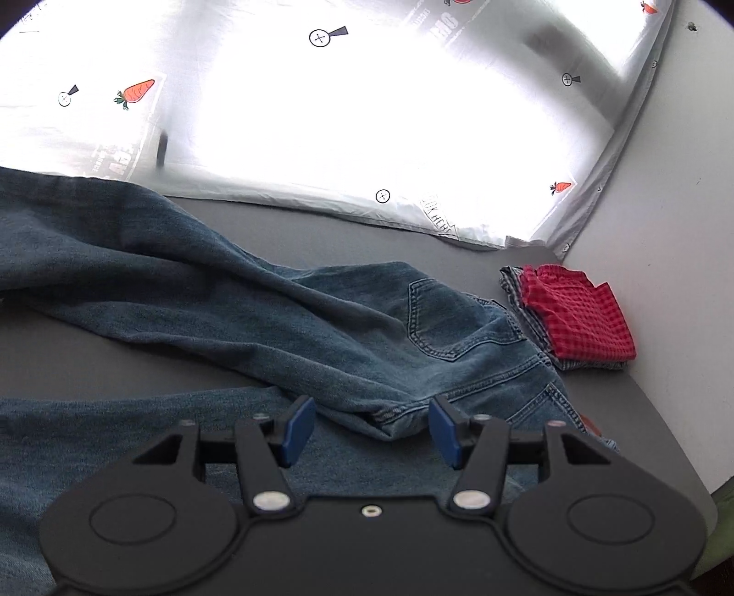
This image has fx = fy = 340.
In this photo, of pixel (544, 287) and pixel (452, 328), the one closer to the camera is pixel (452, 328).
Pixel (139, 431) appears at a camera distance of 18.3 centimeters.
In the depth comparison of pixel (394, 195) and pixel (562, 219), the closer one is pixel (394, 195).
